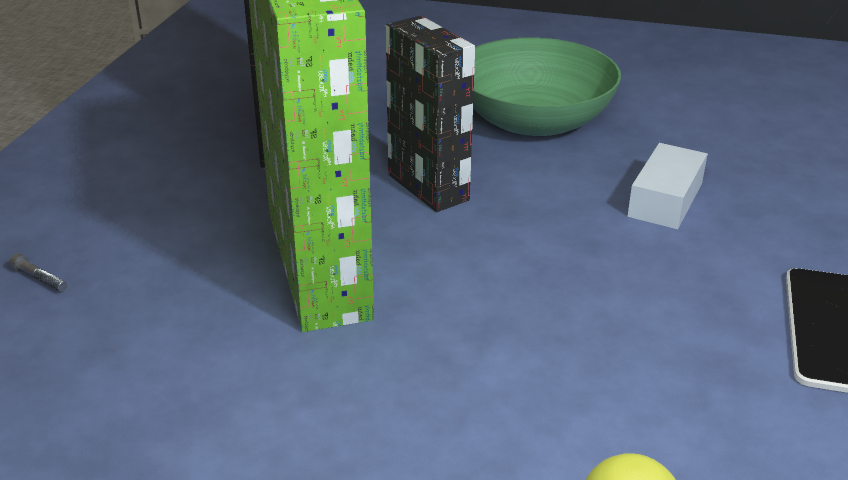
the bowl near (541, 84) depth value (centimeters): 123
the box near (429, 111) z-depth (centimeters): 96
viewer distance to the block near (667, 185) (centimeters): 99
the box near (429, 111)–the spot at pixel (442, 326) distance (centimeters): 22
